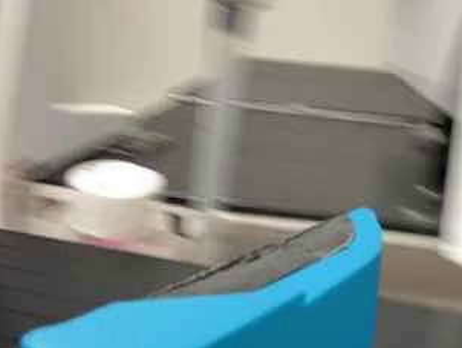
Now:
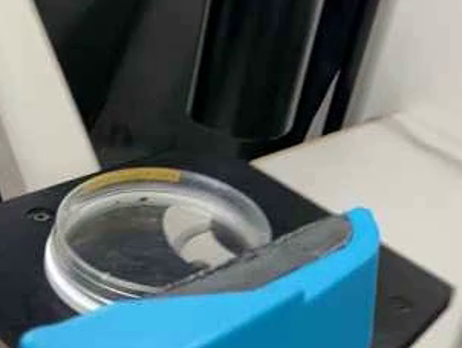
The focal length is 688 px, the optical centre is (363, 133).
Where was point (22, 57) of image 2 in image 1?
out of view
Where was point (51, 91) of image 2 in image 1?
out of view
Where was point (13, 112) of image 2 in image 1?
out of view
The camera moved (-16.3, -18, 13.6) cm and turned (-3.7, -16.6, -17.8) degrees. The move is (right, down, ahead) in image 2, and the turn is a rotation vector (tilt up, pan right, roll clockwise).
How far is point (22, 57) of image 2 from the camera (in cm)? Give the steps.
In image 1: out of view, so can't triangulate
Depth: about 33.1 cm
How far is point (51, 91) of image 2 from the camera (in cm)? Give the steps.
In image 1: out of view, so can't triangulate
Depth: about 33.9 cm
